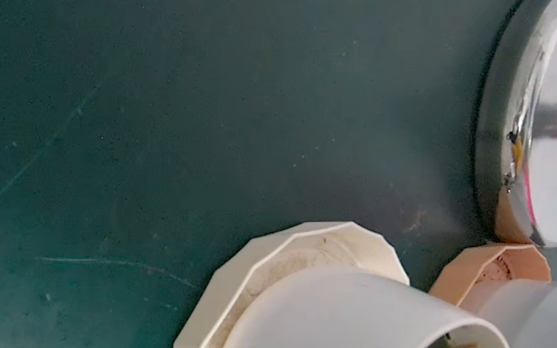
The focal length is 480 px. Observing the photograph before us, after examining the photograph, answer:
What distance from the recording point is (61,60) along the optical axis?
138mm

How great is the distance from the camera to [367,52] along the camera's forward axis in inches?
9.17

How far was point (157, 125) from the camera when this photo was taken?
162mm

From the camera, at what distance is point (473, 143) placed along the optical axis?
30.1cm

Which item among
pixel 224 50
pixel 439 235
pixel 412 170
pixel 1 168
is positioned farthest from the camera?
pixel 439 235

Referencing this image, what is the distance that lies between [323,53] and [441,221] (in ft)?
0.41

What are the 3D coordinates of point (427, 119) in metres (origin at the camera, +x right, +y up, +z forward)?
(0.069, 0.023, 0.270)

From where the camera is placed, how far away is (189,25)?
16.9 cm

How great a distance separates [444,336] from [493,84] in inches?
6.81

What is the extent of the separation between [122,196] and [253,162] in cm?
5.8

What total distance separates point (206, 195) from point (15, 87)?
7.6 cm

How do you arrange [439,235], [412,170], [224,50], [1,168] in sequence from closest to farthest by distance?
1. [1,168]
2. [224,50]
3. [412,170]
4. [439,235]

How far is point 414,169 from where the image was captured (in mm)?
266

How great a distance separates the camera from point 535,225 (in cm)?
31.8

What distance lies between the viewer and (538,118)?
30.0 cm

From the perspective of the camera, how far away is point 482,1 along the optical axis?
0.952 ft

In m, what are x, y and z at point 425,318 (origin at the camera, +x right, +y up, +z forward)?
(0.042, -0.042, 0.154)

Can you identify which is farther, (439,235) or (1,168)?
(439,235)

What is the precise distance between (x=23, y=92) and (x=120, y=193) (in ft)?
0.14

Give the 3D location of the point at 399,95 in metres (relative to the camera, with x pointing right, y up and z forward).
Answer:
(0.052, 0.032, 0.252)

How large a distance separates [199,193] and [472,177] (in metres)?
0.19

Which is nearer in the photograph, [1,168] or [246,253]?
[1,168]
